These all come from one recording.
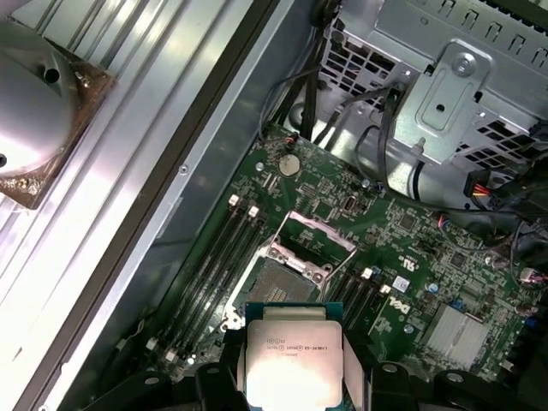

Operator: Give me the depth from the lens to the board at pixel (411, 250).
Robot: Close to 31.6cm.
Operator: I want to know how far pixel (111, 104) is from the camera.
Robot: Somewhere near 35.0cm.
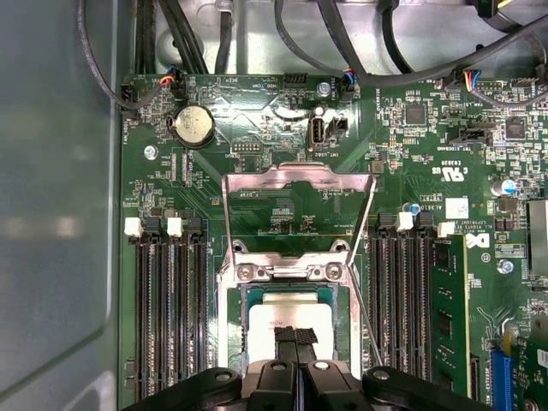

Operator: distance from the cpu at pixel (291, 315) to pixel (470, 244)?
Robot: I'd say 10.7cm.
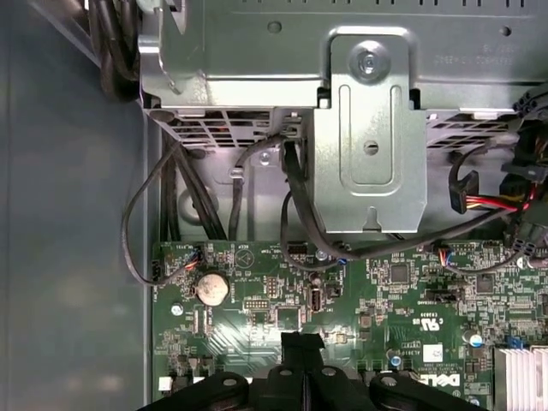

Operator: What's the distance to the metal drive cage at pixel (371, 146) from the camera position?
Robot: 14.2cm.
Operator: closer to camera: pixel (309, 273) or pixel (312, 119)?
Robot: That's pixel (312, 119).
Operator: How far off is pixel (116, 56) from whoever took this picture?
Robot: It's 13.3cm away.
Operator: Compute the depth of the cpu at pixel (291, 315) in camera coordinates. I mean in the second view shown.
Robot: I'd estimate 17.3cm.
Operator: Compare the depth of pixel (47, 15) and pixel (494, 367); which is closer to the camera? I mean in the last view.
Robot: Looks like pixel (47, 15).
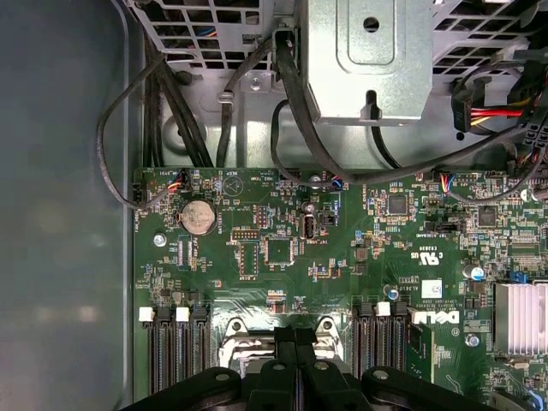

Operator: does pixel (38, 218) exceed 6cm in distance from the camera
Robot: yes
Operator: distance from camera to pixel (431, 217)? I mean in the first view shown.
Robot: Roughly 31.8cm.
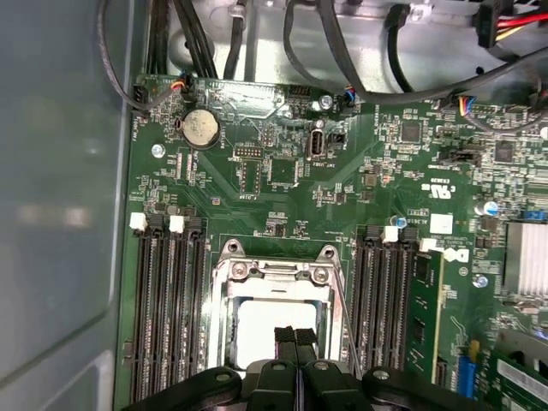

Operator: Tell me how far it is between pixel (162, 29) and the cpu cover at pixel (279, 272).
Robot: Around 16.5cm.
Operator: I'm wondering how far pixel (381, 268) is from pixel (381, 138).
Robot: They're about 7.6cm apart.
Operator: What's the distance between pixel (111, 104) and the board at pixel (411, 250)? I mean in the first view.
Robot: I'd say 33.5cm.
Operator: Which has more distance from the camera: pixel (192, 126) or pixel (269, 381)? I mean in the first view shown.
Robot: Looks like pixel (192, 126).
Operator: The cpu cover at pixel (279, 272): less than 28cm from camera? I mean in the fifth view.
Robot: yes
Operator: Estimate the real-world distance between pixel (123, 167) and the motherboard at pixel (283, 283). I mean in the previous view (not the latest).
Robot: Close to 11.7cm.
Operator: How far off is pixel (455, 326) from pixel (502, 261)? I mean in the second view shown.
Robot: approx 5.5cm
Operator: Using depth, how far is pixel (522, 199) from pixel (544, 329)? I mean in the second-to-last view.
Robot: They're about 8.1cm apart.
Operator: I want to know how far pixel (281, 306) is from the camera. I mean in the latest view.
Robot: About 18.8cm.
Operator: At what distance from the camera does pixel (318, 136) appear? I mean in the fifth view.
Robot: The depth is 18.5cm.
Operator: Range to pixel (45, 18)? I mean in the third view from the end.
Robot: The depth is 12.0cm.
